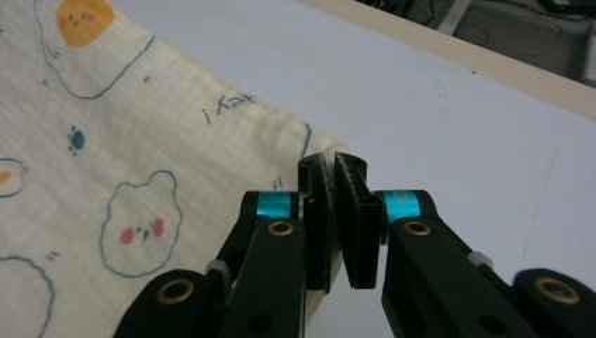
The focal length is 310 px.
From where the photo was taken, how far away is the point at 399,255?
0.066m

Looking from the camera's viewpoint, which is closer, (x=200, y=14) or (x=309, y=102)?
(x=309, y=102)

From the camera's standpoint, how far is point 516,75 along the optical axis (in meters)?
0.247

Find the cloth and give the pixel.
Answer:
[141,141]

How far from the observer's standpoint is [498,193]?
7.04 inches

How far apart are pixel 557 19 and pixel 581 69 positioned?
0.417 m

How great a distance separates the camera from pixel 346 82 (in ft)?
0.770

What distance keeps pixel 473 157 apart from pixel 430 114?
0.041 metres

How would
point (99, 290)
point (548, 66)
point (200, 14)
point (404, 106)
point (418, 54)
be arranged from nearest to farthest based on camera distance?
point (99, 290), point (404, 106), point (418, 54), point (200, 14), point (548, 66)

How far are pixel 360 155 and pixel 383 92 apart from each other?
0.212 feet

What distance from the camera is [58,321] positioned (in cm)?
13.7

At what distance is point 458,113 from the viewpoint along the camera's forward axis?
21.6 cm

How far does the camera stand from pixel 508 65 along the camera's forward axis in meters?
0.259

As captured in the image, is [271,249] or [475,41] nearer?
[271,249]

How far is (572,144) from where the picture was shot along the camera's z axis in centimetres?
20.1

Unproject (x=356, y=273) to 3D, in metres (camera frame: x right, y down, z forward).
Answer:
(0.016, 0.028, 0.081)

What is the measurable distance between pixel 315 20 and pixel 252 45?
70 millimetres

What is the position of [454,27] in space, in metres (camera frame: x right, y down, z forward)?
(0.696, -0.625, 1.345)
